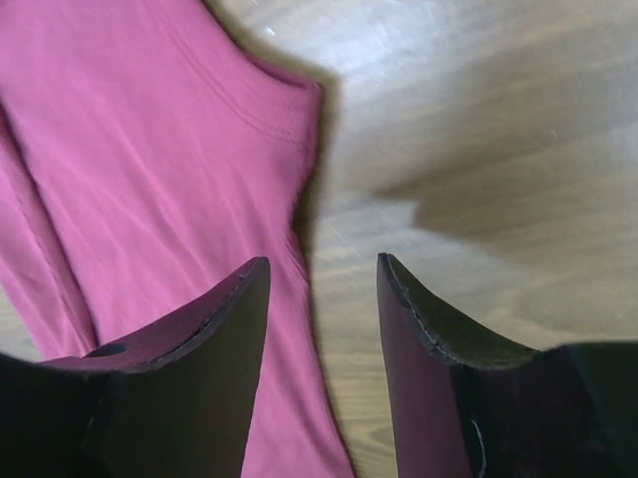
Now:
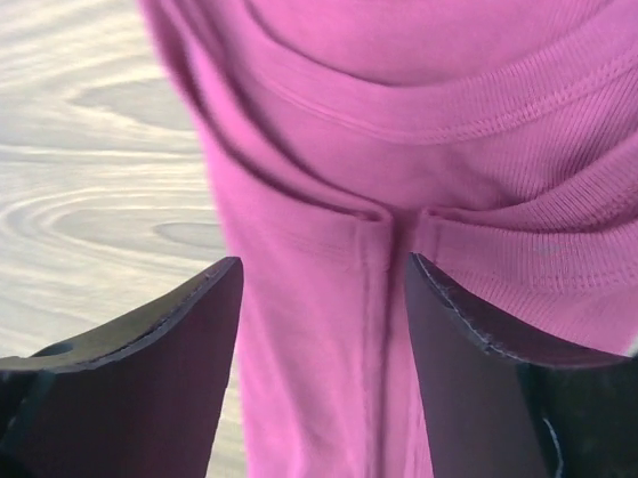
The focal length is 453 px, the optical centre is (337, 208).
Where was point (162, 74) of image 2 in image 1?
out of view
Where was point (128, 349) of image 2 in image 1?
on the gripper
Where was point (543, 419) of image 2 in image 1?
on the gripper
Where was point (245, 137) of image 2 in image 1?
out of view
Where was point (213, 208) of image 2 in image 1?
out of view
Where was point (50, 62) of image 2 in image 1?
out of view
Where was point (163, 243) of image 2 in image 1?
out of view
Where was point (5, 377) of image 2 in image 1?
on the gripper
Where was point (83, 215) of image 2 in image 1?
out of view
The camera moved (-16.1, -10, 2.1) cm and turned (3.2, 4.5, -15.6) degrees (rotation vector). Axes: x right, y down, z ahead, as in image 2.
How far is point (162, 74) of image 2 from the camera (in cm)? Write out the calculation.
Same point in image 1: out of view, so can't triangulate
Depth ≈ 22.0 cm
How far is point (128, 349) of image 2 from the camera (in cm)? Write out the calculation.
Same point in image 1: it moves with the camera, so can't triangulate
Depth ≈ 7.4 cm
